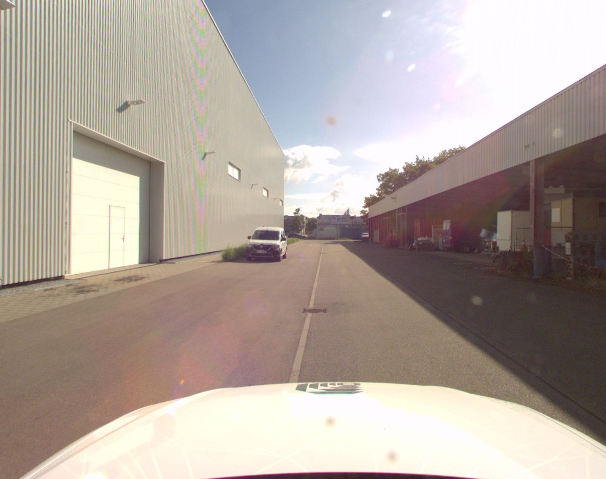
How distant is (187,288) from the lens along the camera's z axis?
10.7m

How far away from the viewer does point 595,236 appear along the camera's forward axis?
39.0 feet

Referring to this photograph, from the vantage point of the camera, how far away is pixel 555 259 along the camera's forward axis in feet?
42.3

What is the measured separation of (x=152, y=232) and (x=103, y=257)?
365 cm

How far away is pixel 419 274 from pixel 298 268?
561 centimetres

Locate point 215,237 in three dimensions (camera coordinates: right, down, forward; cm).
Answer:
(-560, -16, 2610)

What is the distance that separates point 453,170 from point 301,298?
618 inches

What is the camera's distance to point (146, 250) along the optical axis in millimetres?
17568

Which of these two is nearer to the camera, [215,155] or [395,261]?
[395,261]

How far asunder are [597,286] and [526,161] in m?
5.73

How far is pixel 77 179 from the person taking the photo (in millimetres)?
12781

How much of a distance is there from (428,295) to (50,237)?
382 inches

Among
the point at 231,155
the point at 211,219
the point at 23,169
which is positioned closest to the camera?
the point at 23,169

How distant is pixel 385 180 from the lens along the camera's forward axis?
72.5 meters

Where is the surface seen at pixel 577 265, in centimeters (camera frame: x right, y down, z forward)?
(794, 72, 1106)

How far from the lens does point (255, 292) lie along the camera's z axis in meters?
10.3

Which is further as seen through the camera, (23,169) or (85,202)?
(85,202)

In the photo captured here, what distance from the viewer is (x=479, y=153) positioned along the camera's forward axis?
17903mm

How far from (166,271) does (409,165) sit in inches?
2634

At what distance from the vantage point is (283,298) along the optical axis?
9.63 m

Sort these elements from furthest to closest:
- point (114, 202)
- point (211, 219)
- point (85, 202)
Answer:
point (211, 219) > point (114, 202) > point (85, 202)

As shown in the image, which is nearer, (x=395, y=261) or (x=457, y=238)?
(x=395, y=261)

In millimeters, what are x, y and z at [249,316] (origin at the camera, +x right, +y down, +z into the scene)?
(-974, 1404, 7481)
